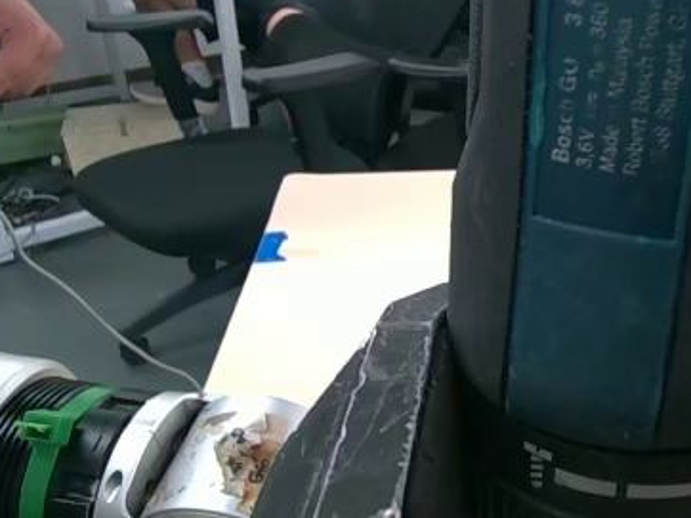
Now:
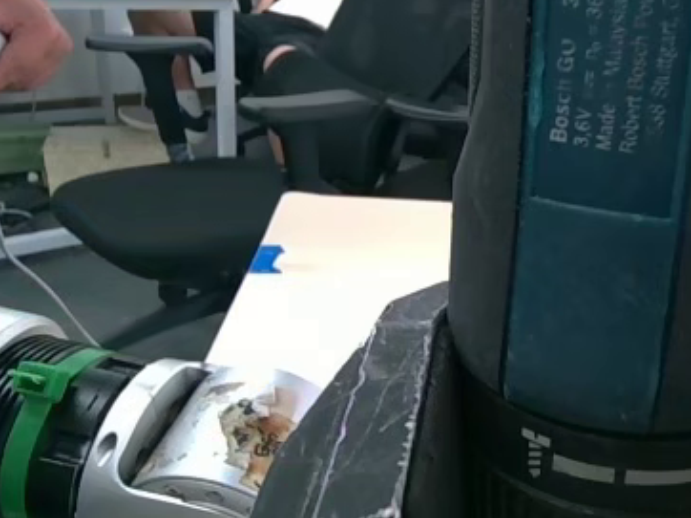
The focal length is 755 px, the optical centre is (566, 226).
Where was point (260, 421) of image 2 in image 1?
[253, 449]
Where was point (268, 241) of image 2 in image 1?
[271, 228]
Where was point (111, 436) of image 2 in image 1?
[117, 474]
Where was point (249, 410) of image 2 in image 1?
[241, 439]
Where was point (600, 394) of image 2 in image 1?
moved
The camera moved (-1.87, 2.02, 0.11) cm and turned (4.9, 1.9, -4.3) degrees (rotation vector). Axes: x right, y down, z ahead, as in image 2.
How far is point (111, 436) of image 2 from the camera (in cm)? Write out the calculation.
In image 1: (117, 474)
Lens distortion: too large to triangulate
Depth by eye: about 21.0 cm
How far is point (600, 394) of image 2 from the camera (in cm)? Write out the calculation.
In image 1: it moved, so can't triangulate
Depth by eye: about 6.8 cm
